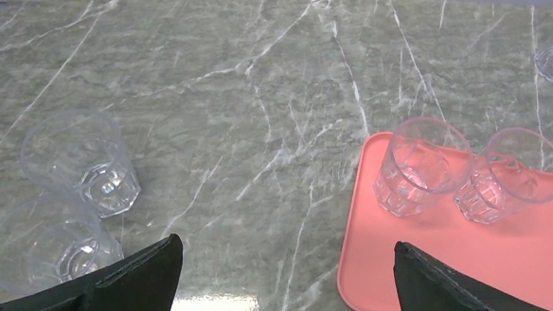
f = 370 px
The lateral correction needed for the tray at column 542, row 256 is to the right.
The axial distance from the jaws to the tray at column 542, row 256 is 14.6 cm.
